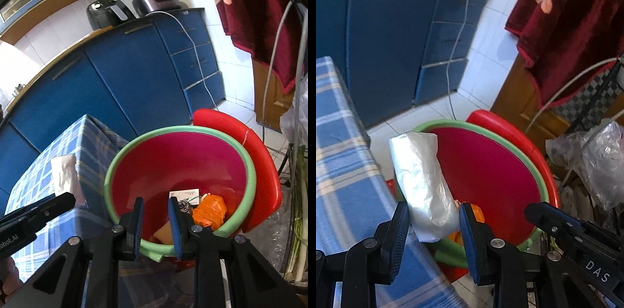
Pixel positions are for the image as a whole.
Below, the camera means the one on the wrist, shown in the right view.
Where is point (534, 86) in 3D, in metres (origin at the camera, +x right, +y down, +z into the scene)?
(0.322, -0.325, 0.843)

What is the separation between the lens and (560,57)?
0.665m

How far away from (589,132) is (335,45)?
2.285 ft

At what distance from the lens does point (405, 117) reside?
3.157 ft

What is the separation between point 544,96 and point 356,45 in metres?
0.798

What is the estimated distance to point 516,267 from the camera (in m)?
0.064

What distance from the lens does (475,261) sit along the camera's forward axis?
0.072 metres

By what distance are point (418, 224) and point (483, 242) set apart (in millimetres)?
48

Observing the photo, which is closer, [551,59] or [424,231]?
[424,231]

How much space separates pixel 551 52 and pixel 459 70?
60.6 cm

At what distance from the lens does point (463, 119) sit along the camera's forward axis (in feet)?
3.660

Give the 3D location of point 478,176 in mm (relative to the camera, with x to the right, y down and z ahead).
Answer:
(20, 49, 416)

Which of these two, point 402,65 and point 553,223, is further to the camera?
point 402,65

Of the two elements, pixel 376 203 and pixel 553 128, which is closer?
pixel 376 203

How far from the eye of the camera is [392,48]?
0.601 meters

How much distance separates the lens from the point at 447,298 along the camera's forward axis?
11.3cm

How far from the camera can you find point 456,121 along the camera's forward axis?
338 mm
